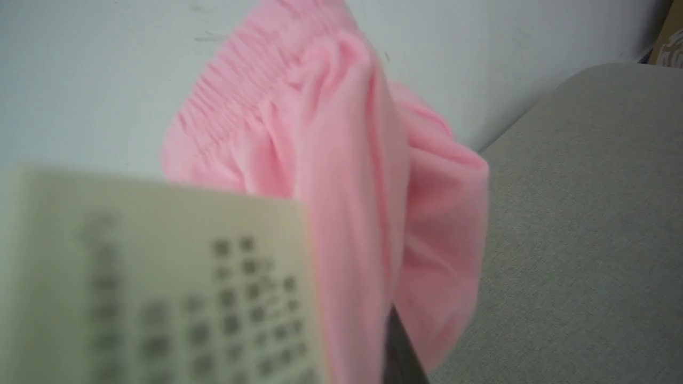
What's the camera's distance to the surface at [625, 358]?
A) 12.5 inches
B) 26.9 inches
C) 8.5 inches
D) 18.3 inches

C

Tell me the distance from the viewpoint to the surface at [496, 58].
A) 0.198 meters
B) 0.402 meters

B

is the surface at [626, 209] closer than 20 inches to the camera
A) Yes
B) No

A

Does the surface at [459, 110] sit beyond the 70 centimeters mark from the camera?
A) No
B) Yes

A

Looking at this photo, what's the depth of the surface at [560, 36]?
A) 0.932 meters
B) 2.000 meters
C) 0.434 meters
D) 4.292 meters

C

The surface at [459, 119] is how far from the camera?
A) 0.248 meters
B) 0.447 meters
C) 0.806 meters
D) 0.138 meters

B

